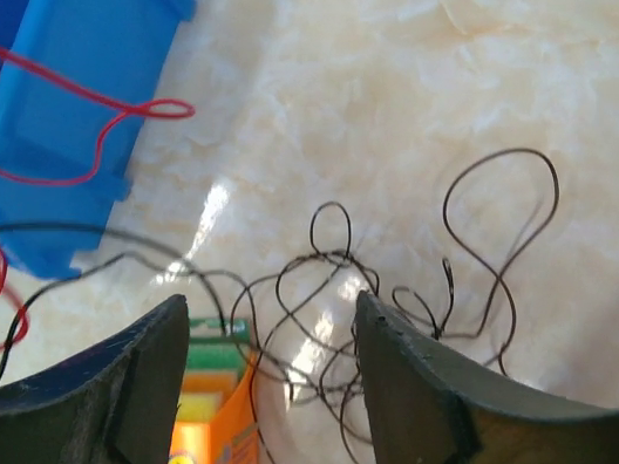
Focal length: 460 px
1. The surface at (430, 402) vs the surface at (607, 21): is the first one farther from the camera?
no
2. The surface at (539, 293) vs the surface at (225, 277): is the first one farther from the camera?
no
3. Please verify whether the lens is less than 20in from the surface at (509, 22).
yes
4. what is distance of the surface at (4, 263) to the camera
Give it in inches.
10in
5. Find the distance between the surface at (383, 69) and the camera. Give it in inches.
11in
